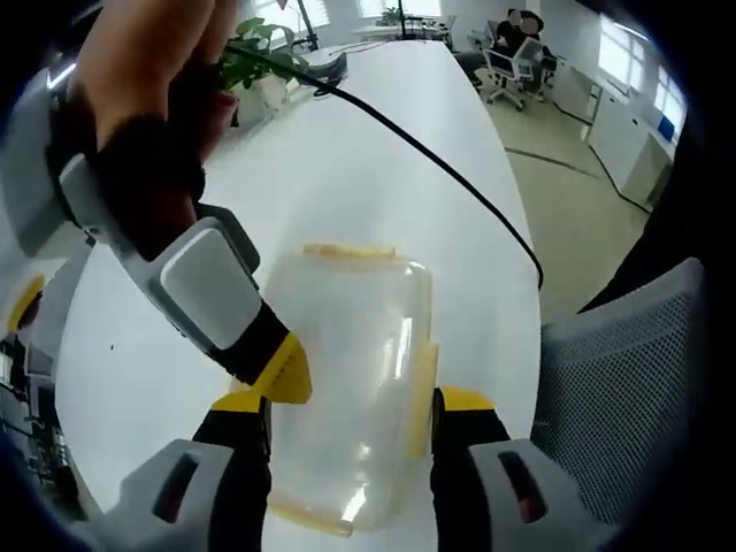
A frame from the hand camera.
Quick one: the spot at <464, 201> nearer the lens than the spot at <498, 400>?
no

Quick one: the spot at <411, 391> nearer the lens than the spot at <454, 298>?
yes

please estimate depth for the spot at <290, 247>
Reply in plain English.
Somewhere near 0.265 m.

